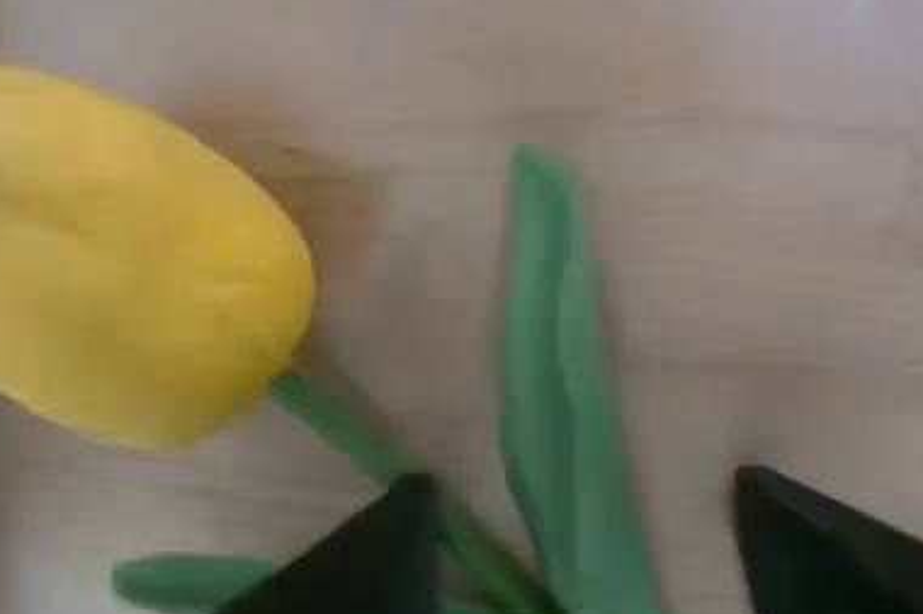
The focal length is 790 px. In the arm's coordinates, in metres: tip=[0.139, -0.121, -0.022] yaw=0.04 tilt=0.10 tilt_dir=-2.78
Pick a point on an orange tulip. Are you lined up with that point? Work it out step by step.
Orange tulip: pixel (71, 253)
Spot straight below the gripper: (584, 491)
Gap right in the picture: about -0.047 m
Gap up in the picture: about 0.041 m
Picture right, in the arm's axes = (cos(yaw), sin(yaw)) = (cos(0.04), sin(0.04)) = (0.999, 0.040)
Picture up, in the arm's axes = (-sin(yaw), cos(yaw)) = (-0.040, 0.999)
Move = gap right * picture right + gap up * picture up = -0.047 * (0.999, 0.040) + 0.041 * (-0.040, 0.999) = (-0.049, 0.039) m
New position = tip + move = (0.139, -0.121) + (-0.049, 0.039) = (0.090, -0.082) m
Length of the move = sqrt((-0.049)^2 + 0.039^2) = 0.063 m
Lined up (within 0.02 m)? 0.063 >= 0.02, so no
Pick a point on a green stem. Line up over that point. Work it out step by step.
Green stem: pixel (365, 445)
Spot straight below the gripper: (584, 491)
Gap right in the picture: about -0.028 m
Gap up in the picture: about 0.010 m
Picture right, in the arm's axes = (cos(yaw), sin(yaw)) = (cos(0.04), sin(0.04)) = (0.999, 0.040)
Picture up, in the arm's axes = (-sin(yaw), cos(yaw)) = (-0.040, 0.999)
Move = gap right * picture right + gap up * picture up = -0.028 * (0.999, 0.040) + 0.010 * (-0.040, 0.999) = (-0.028, 0.009) m
New position = tip + move = (0.139, -0.121) + (-0.028, 0.009) = (0.111, -0.112) m
Length of the move = sqrt((-0.028)^2 + 0.009^2) = 0.029 m
Lined up before the move (within 0.02 m)? 0.029 >= 0.02, so no
